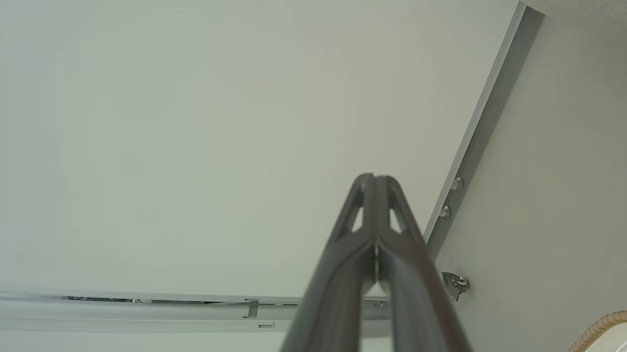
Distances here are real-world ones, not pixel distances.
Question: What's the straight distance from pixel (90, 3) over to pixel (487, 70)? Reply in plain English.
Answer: Looks like 71.0 cm.

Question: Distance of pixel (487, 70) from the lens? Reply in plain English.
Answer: About 68.7 cm.

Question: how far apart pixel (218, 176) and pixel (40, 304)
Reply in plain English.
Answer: Close to 50.1 cm.

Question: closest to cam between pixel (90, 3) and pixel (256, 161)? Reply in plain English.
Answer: Pixel (90, 3), it seems.

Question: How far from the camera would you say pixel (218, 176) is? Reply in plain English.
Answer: 79.6 cm.

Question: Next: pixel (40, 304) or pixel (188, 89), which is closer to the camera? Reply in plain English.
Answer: Looks like pixel (188, 89).

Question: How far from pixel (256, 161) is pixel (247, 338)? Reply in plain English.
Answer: The distance is about 40.7 cm.

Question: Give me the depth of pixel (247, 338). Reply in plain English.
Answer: Pixel (247, 338) sits about 86.6 cm away.

